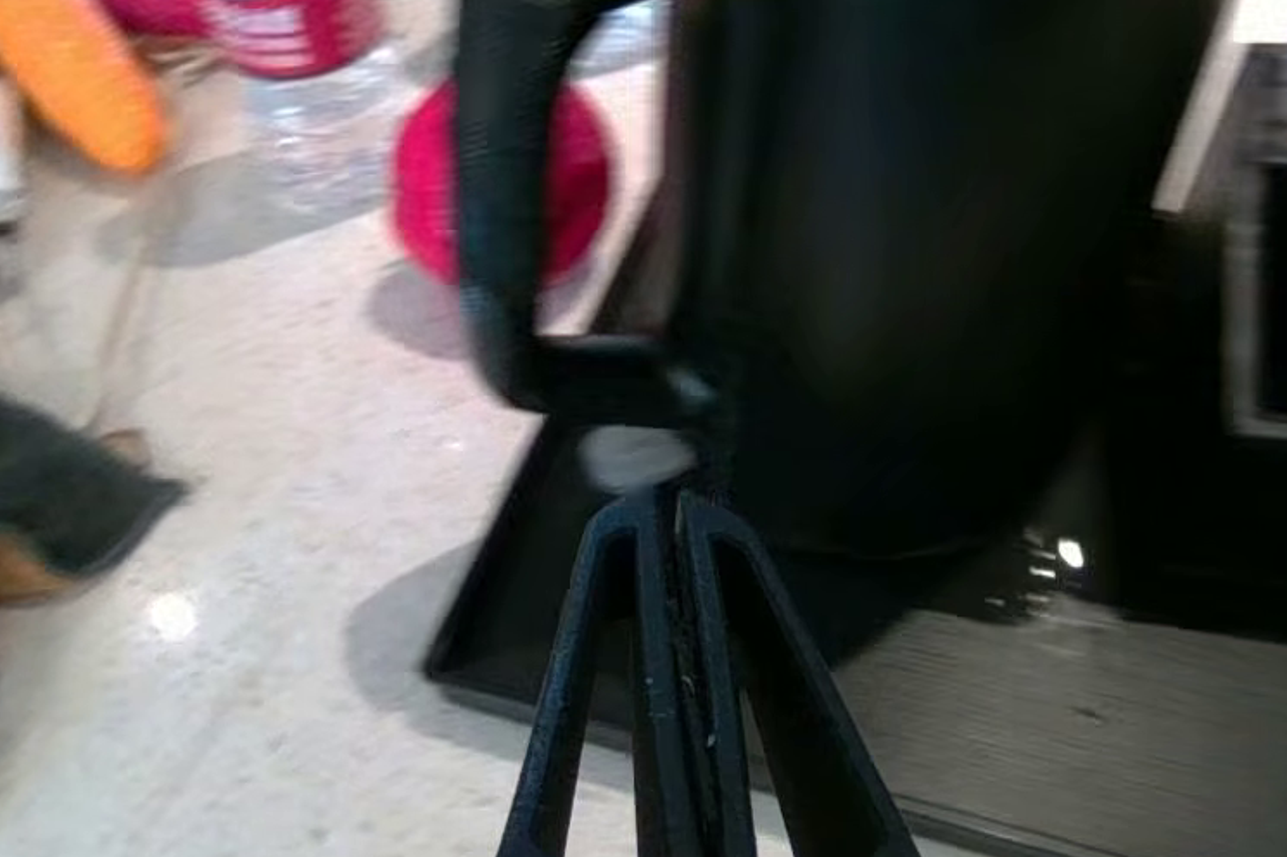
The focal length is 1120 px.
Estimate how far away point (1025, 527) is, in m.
0.335
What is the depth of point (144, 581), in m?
0.351
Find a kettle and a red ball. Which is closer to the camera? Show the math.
Kettle: at (926, 97), depth: about 22.0 cm
Red ball: at (420, 184), depth: about 36.3 cm
Compare the depths: 22.0 < 36.3
Closer to the camera: kettle
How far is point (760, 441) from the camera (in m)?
0.309
